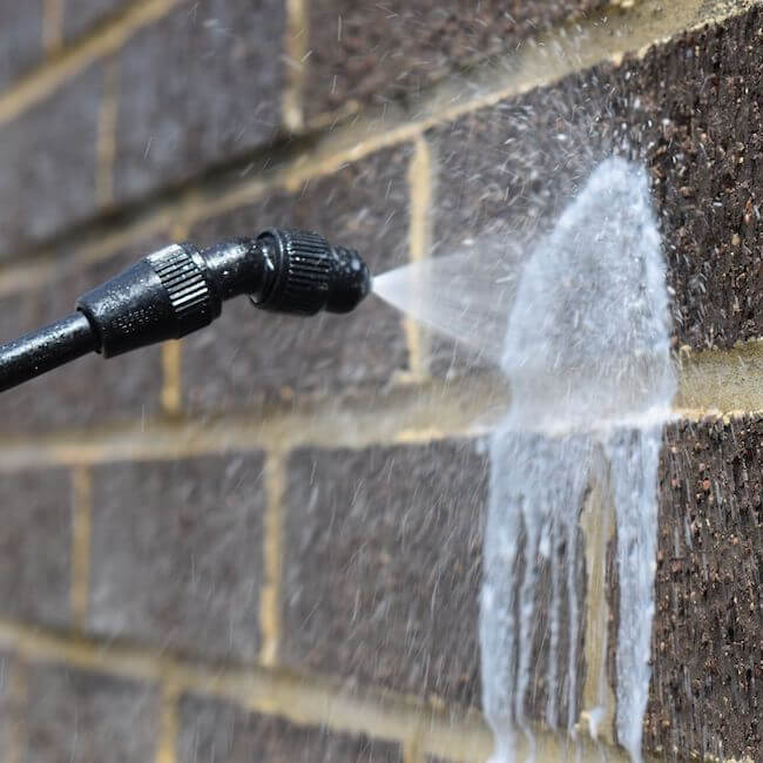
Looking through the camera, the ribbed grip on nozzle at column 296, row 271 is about 45.2cm away.
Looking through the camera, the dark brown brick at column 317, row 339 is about 57.7cm away.
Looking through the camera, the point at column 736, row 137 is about 44.9cm away.
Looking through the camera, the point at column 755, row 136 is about 44.5cm away.
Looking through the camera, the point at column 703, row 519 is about 45.0cm away.
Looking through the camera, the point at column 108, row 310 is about 42.8cm away.
